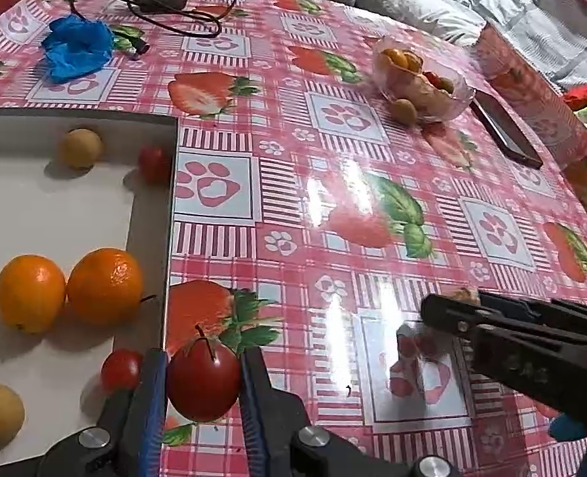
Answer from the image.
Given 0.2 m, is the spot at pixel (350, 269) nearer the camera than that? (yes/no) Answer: no
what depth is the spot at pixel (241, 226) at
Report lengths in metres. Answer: 0.242 m
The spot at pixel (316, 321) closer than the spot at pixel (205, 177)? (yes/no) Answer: yes
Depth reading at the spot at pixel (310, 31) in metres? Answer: 0.522 m
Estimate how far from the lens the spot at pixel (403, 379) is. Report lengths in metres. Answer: 0.205 m
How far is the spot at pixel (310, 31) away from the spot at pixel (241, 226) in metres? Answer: 0.405 m
